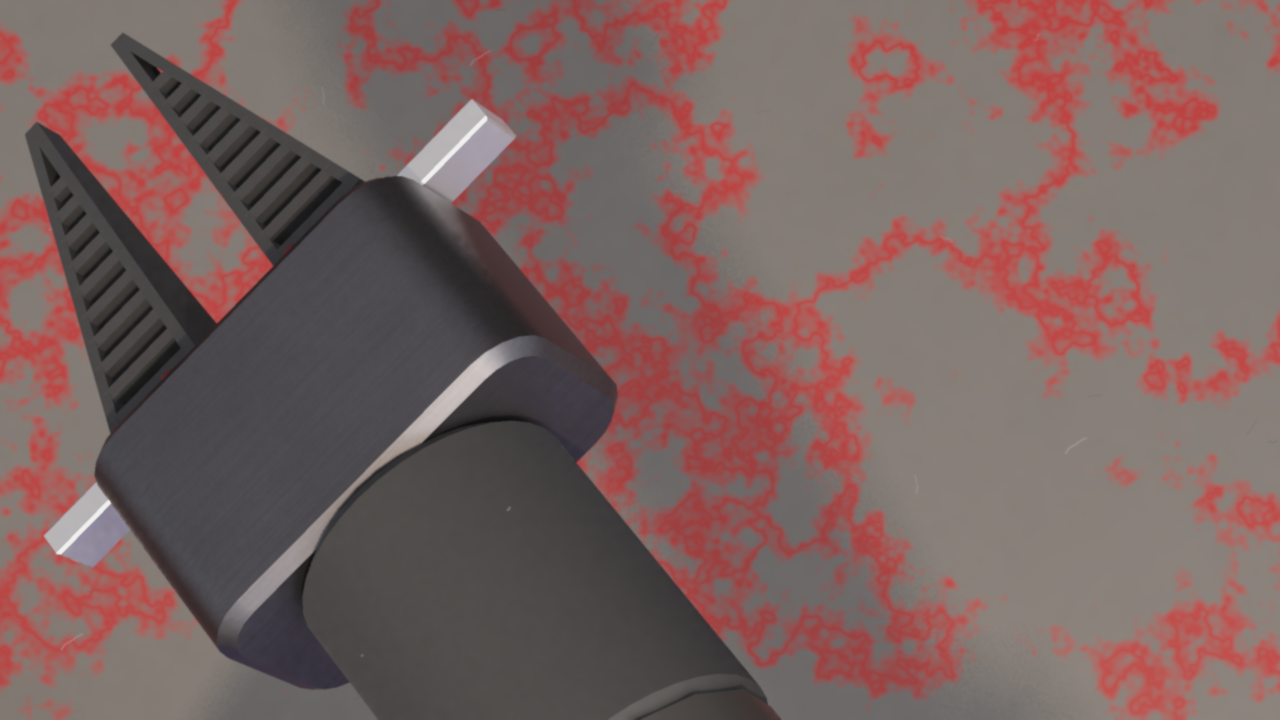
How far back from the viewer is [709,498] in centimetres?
204.2

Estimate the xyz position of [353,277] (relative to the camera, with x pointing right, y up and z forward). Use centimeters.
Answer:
(-5.4, 1.5, 83.1)

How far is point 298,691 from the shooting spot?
2025 mm

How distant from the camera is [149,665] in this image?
2028 millimetres

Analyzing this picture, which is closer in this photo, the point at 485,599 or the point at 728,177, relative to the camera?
the point at 485,599

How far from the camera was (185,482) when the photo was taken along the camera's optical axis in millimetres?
835

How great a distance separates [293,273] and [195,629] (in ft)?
3.969

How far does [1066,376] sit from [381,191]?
4.070ft

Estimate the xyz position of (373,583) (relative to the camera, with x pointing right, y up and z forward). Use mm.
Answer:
(-48, -41, 806)

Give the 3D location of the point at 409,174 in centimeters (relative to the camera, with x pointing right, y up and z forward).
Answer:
(-4.4, 3.6, 85.5)

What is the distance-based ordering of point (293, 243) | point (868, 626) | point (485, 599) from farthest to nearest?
point (868, 626), point (293, 243), point (485, 599)

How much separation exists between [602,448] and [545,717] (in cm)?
126.5

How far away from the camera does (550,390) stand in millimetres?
830

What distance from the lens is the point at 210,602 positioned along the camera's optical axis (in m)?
0.827

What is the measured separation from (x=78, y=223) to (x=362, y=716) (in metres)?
1.153

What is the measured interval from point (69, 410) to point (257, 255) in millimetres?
113

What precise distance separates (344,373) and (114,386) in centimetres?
6.1

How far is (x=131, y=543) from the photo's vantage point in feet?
6.689

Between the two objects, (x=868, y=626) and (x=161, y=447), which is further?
(x=868, y=626)

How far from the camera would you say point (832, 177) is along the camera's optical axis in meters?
2.071

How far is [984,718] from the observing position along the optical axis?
2021 millimetres

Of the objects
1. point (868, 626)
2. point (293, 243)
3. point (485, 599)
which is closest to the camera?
point (485, 599)
